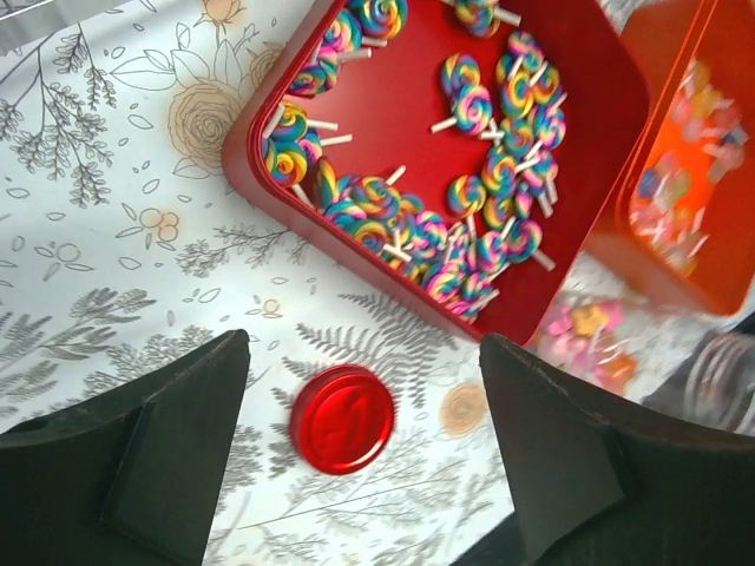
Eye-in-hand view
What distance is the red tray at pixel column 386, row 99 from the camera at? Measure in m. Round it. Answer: 0.25 metres
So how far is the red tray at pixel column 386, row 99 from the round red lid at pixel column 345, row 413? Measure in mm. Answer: 176 millimetres
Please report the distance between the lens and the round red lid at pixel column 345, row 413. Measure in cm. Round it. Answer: 26 centimetres
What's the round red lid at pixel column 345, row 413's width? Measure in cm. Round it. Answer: 6 centimetres
